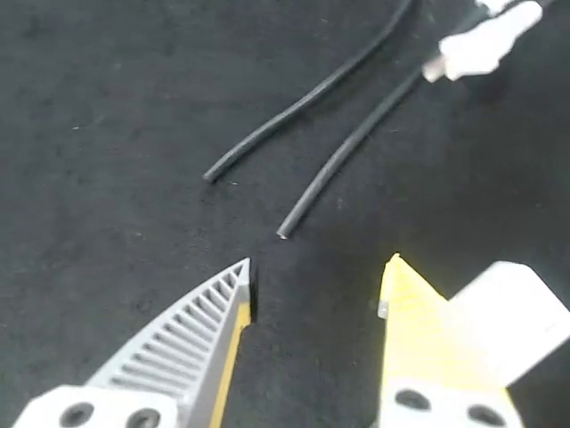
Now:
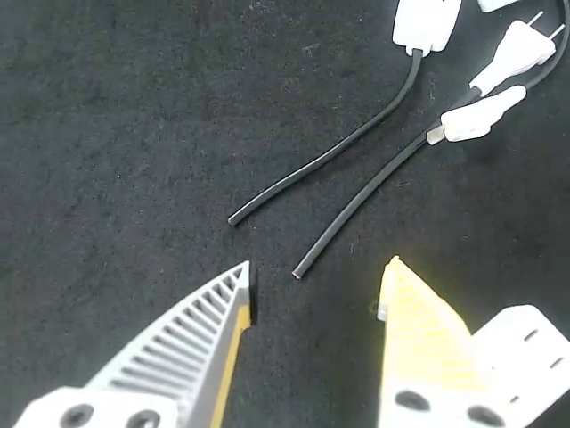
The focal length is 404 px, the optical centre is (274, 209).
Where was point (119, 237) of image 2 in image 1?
[88, 198]
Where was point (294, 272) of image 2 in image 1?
[279, 232]
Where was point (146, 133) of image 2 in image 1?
[101, 73]
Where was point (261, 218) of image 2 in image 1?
[240, 172]
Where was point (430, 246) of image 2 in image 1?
[421, 198]
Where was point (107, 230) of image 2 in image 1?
[73, 191]
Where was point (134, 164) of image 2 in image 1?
[91, 113]
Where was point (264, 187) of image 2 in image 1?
[241, 137]
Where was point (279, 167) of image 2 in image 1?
[257, 112]
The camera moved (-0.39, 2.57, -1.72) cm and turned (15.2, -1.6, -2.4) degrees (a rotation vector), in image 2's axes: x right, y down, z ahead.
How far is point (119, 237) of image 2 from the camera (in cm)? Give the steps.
In image 1: (88, 198)
Lens distortion: small
With the camera's turn undone = (88, 198) rotated by (-15.2, 1.6, 2.4) degrees = (95, 299)
Disparity in y = 299 - 237 = 62 px
Pixels from centre = 299 - 209 = 90 px
Depth = (focal length * move down - pixels from centre * move ahead) / disparity = (404 * 2.57 - 90 * (-1.72)) / 62 = (1038.28 - (-154.8)) / 62 = 1193.08 / 62 = 19.2 cm
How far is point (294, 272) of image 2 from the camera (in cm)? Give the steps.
In image 1: (279, 232)
Lens distortion: small
With the camera's turn undone = (279, 232) rotated by (-15.2, 1.6, 2.4) degrees = (288, 344)
Disparity in y = 344 - 272 = 72 px
Pixels from centre = 344 - 209 = 135 px
Depth = (focal length * move down - pixels from centre * move ahead) / disparity = (404 * 2.57 - 135 * (-1.72)) / 72 = (1038.28 - (-232.2)) / 72 = 1270.48 / 72 = 17.6 cm
